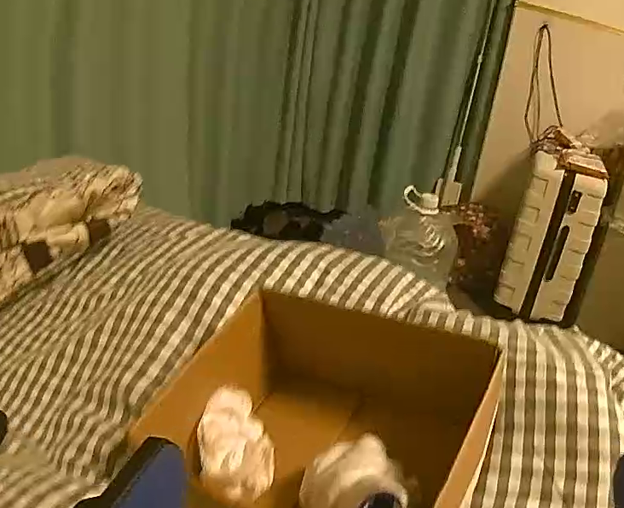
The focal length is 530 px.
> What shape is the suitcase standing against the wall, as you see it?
Upright rectangular block
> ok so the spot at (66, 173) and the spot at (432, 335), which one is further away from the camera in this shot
The spot at (66, 173).
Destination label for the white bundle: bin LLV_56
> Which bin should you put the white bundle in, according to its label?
Bin LLV_56
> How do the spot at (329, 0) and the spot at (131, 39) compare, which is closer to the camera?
The spot at (131, 39).
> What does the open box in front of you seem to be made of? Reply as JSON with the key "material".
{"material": "cardboard"}
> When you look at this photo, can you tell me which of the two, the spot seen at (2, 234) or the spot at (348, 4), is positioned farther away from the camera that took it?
The spot at (348, 4).
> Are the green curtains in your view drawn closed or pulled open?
Drawn closed
